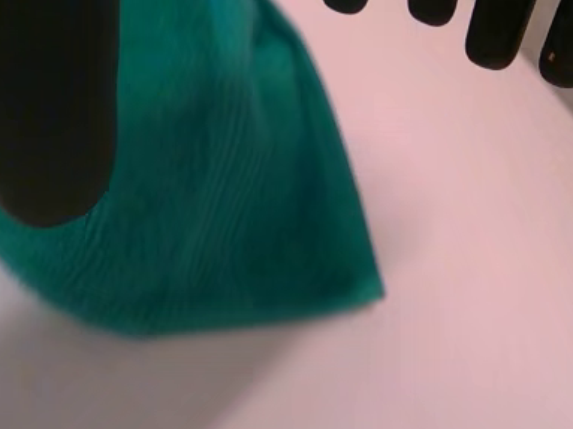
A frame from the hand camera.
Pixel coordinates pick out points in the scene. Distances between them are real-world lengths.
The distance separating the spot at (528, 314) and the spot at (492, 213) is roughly 8cm.
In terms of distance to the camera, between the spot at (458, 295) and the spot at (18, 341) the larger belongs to the spot at (458, 295).
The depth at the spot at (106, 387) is 25cm.
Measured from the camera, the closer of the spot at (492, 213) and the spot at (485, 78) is the spot at (492, 213).
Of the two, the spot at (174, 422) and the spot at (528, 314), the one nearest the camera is the spot at (174, 422).
